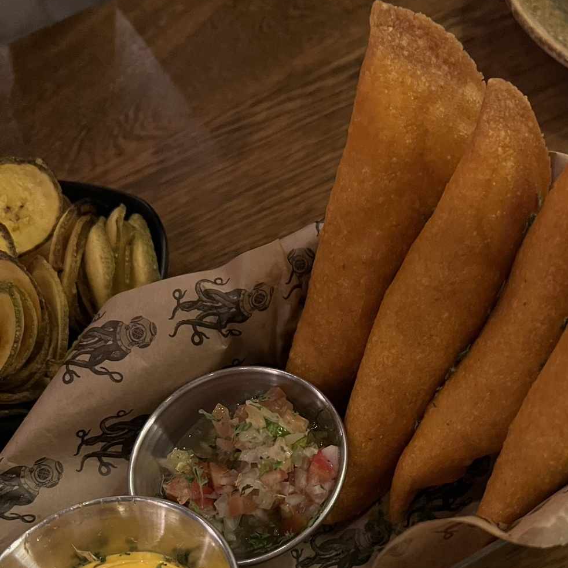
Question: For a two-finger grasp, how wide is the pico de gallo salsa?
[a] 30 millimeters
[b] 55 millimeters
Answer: b

